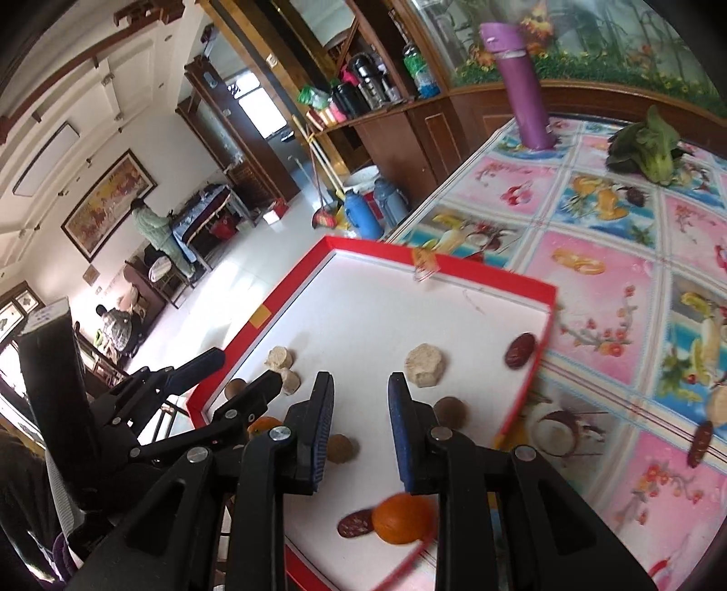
> Is the spot at (366, 339) or the spot at (219, 424) the nearer one?
1. the spot at (219, 424)
2. the spot at (366, 339)
1.
> Which is nearer to the camera, would you say: the spot at (150, 347) or the spot at (251, 110)?
1. the spot at (251, 110)
2. the spot at (150, 347)
2.
> Please report the distance between the lens and the spot at (335, 67).
1. 1.47 meters
2. 3.16 meters
3. 6.81 meters
1.
> Do you think the spot at (235, 105) or the spot at (398, 367) is closer to the camera?
1. the spot at (235, 105)
2. the spot at (398, 367)
2.
> For the log: distance between the spot at (219, 424) and the spot at (335, 67)?
1. 1.33 meters
2. 2.25 meters
2.
> Please give distance of the spot at (251, 110) from the spot at (398, 367).
1. 4.96 meters
2. 1.52 meters
3. 8.98 meters
4. 2.74 meters
1.
